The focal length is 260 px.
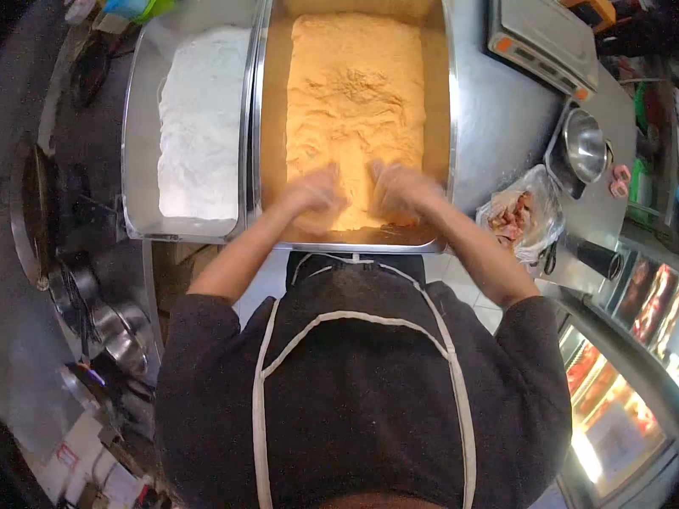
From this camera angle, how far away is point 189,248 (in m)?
0.90

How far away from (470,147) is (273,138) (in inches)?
16.86

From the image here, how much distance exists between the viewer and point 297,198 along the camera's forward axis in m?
0.39

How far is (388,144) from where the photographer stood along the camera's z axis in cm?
48.5

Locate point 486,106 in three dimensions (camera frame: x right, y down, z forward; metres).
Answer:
(0.342, -0.348, 0.466)

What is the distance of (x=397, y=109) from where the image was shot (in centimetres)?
45.2

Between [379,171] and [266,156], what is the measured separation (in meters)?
0.23

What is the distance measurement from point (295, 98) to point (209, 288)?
1.315ft

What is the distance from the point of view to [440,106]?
43.9 centimetres

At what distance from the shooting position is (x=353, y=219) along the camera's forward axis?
0.48 metres

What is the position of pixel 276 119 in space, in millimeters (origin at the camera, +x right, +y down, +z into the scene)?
(-127, -267, 456)

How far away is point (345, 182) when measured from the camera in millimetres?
496

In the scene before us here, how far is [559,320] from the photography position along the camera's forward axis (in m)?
1.14

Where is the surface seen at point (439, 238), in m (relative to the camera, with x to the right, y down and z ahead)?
(0.160, -0.025, 0.394)

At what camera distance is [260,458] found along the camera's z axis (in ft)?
0.43

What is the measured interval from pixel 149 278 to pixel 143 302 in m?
0.08

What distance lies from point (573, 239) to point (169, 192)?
44.04 inches
